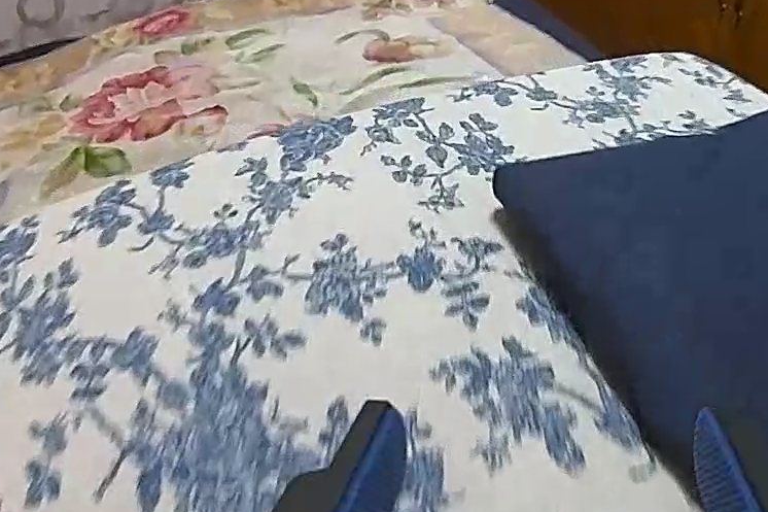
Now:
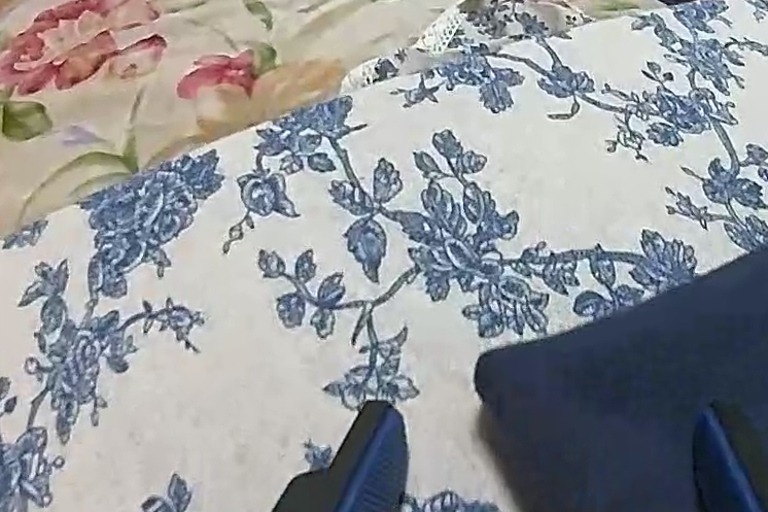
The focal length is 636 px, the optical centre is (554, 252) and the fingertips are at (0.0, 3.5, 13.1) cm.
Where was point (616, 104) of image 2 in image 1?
[569, 105]
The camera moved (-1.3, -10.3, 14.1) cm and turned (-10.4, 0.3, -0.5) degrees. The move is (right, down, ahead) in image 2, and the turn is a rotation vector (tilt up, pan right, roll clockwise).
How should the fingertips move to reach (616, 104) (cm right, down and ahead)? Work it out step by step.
Same point in image 1: (569, 105)
Lens distortion: small
Without the rotation = (569, 105) rotated by (10.4, -0.3, 0.5) degrees = (568, -23)
Disparity in y = -23 - 104 = -127 px
Pixels from centre = -23 - 252 = -275 px
Depth = (focal length * move down - pixels from centre * move ahead) / disparity = (636 * (-10.3) - (-275) * 14.1) / (-127) = (-6550.8 - (-3877.5)) / (-127) = -2673.3 / (-127) = 21.0 cm
Right of the camera = (x - centre x) * depth / focal length = (616 - 554) * 21.0 / 636 = 2.0 cm
Down from the camera = (y - centre y) * depth / focal length = (104 - 252) * 21.0 / 636 = -4.9 cm
From the fingertips = (right, down, depth) - fingertips = (2.0, -4.9, 21.0) - (0.0, 3.5, 13.1) = (2.0, -8.4, 7.9) cm
Between the fingers? no
